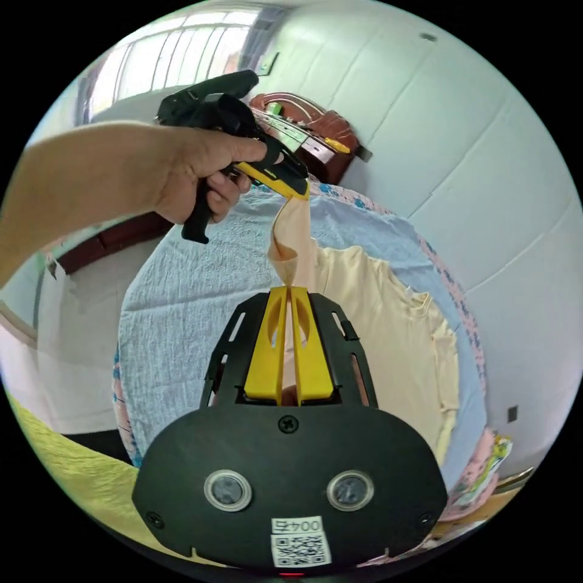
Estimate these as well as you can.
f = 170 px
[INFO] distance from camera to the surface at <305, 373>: 7cm.
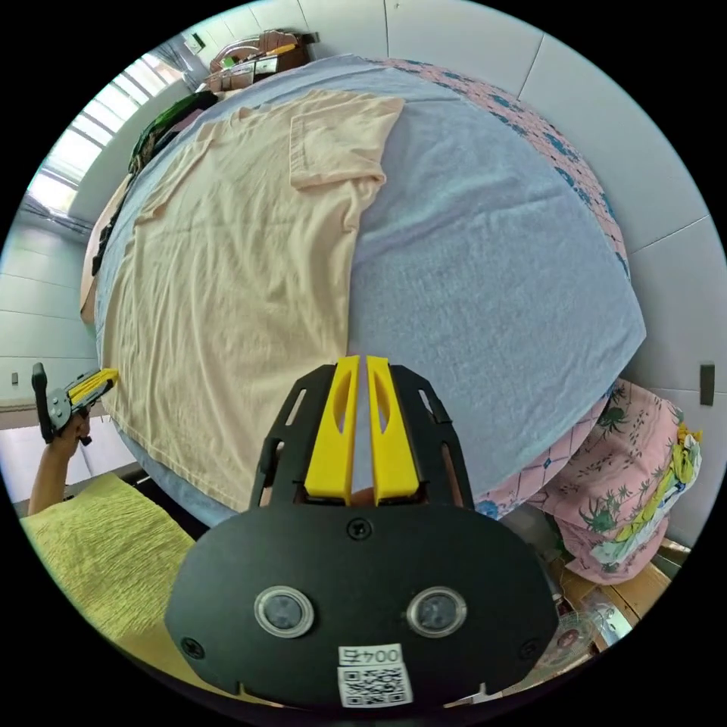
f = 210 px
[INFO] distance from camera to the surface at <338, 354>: 20cm.
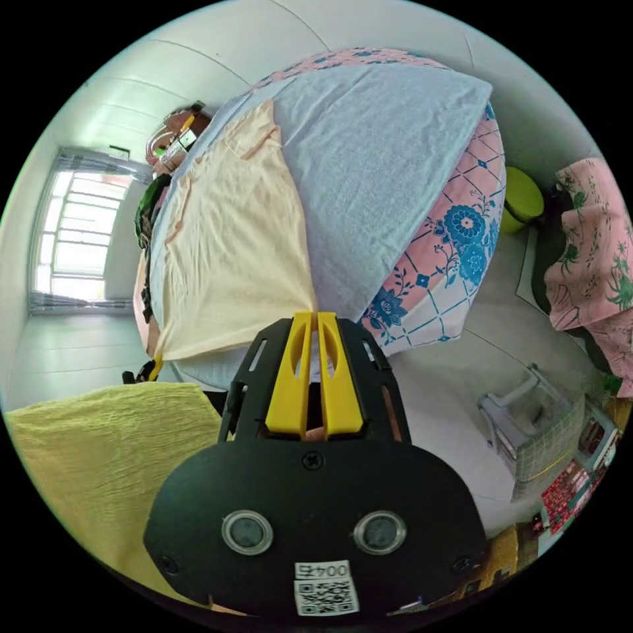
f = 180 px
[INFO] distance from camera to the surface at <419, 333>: 19cm.
